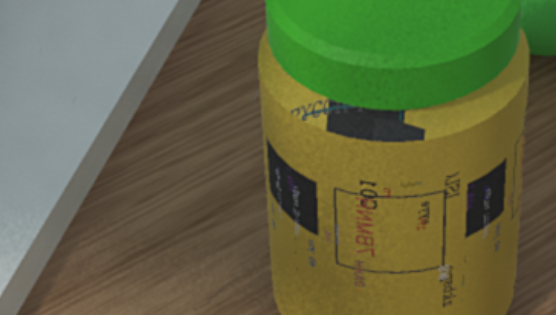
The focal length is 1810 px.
distance between the jar seen at (x=393, y=136) and point (x=478, y=182): 27 mm.
farther of point (x=168, y=298) and the jar seen at (x=393, y=136): Point (x=168, y=298).
depth reading for point (x=478, y=182): 396 mm.
